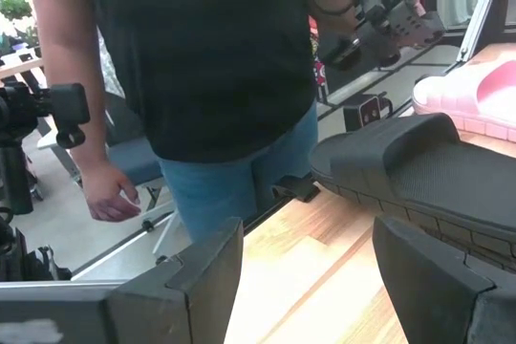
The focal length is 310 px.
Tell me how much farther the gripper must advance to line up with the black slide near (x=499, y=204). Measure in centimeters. 9.1 cm
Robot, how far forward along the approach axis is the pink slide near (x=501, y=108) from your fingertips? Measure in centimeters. 27.2 cm
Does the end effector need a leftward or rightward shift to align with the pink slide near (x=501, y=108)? right
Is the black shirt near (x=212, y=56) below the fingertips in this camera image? no
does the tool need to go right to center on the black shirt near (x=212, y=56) no
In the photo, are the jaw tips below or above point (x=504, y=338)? above
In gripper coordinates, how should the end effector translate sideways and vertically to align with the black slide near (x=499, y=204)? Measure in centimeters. right 13.7 cm / down 3.6 cm
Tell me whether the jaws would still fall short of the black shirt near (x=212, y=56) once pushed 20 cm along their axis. yes
